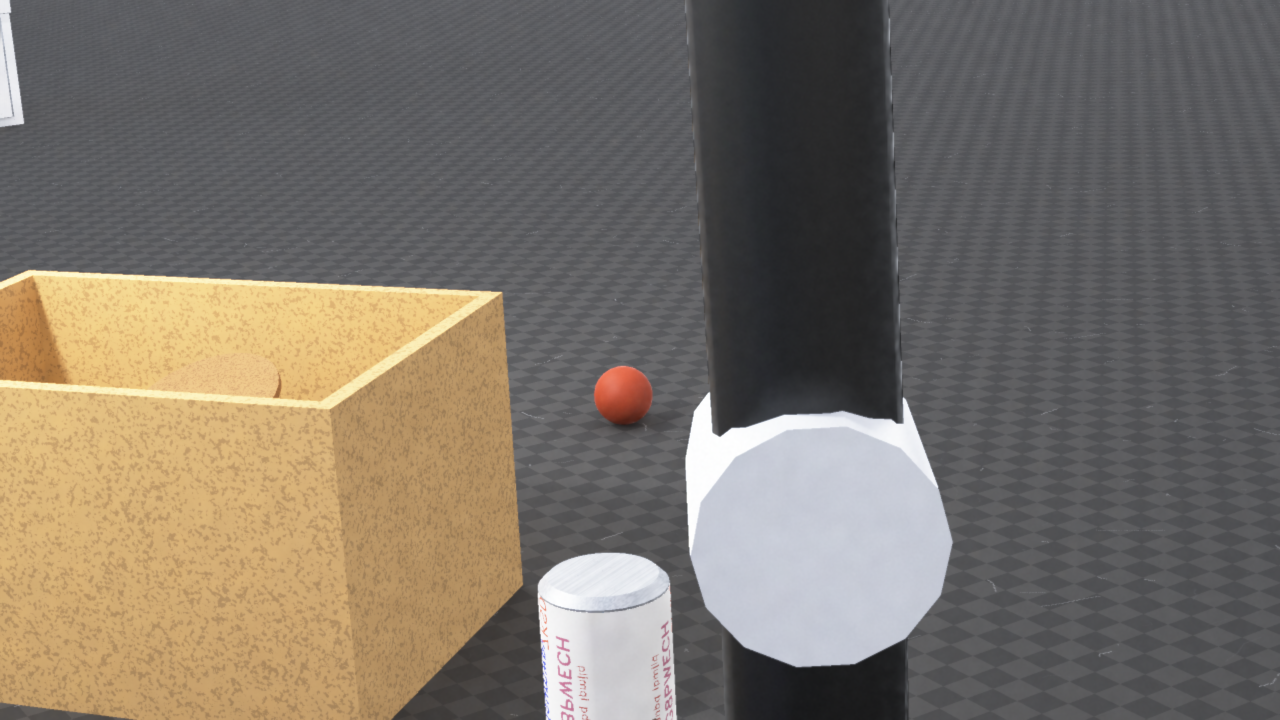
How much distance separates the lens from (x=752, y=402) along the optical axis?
70.3 centimetres

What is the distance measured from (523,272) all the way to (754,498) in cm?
117.1

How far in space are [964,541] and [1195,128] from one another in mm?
1222

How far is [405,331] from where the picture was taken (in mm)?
1148

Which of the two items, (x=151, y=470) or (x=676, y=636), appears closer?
(x=151, y=470)

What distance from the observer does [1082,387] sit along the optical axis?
146.7 cm

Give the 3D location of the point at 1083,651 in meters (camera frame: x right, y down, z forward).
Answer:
(0.224, 0.147, 1.065)

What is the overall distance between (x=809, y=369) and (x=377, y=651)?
0.391 metres

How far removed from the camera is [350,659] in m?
0.989

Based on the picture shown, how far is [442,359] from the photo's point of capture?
1064 millimetres

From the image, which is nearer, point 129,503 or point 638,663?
point 638,663

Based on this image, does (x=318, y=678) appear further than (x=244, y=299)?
No

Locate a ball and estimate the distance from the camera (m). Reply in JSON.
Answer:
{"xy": [623, 395], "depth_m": 1.416}

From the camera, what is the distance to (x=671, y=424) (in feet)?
4.706

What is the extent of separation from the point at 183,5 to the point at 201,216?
1777 millimetres

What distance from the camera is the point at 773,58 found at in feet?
2.176

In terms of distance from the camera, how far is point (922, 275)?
5.814 ft

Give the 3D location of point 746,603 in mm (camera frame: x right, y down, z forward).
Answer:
(35, 81, 702)
